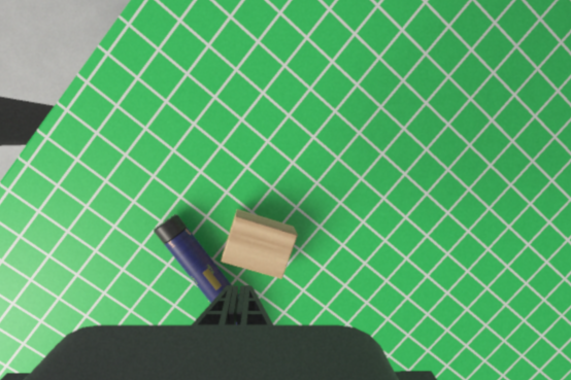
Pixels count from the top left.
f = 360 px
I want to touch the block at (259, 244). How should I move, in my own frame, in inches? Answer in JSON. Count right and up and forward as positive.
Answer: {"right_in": 0.3, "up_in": 0.1, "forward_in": 2.6}
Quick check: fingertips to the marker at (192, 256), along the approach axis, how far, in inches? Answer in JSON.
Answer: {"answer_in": 2.7}
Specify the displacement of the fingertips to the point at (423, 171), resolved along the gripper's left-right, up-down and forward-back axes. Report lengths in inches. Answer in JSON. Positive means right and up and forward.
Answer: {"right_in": 4.9, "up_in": 1.8, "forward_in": 3.8}
